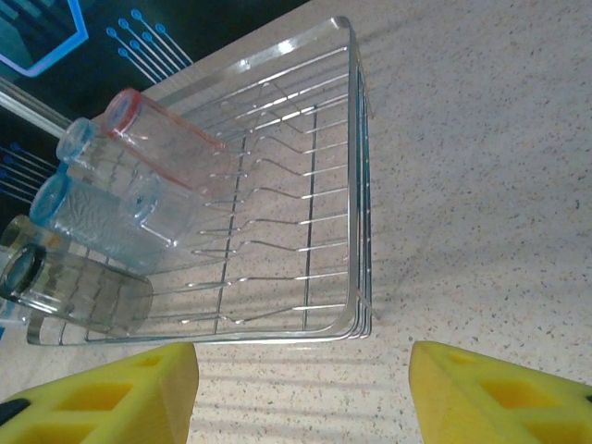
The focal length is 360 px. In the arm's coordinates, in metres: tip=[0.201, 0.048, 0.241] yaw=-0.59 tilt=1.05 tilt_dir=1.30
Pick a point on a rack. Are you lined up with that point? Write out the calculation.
Rack: pixel (305, 213)
Where the gripper would land if it went straight down: (456, 401)
Offset right in the image ~ -0.122 m
Offset up in the image ~ 0.202 m
Image right, in the arm's axes = (cos(yaw), sin(yaw)) = (cos(-0.59), sin(-0.59)) = (0.831, -0.556)
Image up, in the arm's axes = (-sin(yaw), cos(yaw)) = (0.556, 0.831)
Move = offset right * image right + offset up * image up = -0.122 * (0.831, -0.556) + 0.202 * (0.556, 0.831) = (0.011, 0.236) m
Target = tip + move = (0.201, 0.048) + (0.011, 0.236) = (0.212, 0.284) m
Length of the move = sqrt(0.011**2 + 0.236**2) = 0.236 m
Lined up (within 0.02 m)? 0.236 >= 0.02, so no
